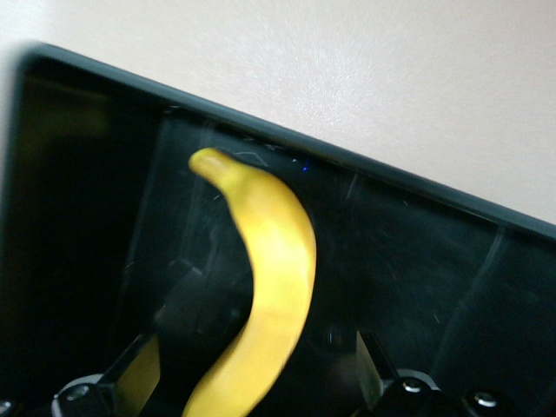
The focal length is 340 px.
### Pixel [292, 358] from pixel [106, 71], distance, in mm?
Around 208 mm.

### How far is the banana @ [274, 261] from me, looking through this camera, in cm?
Roughly 17.2 cm.

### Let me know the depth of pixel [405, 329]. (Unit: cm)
Estimated at 22.5 cm.

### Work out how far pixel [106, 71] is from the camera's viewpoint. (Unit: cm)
I'd estimate 11.3 cm.

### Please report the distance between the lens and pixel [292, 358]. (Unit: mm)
That's 238 mm.

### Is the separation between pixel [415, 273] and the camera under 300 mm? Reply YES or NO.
YES.

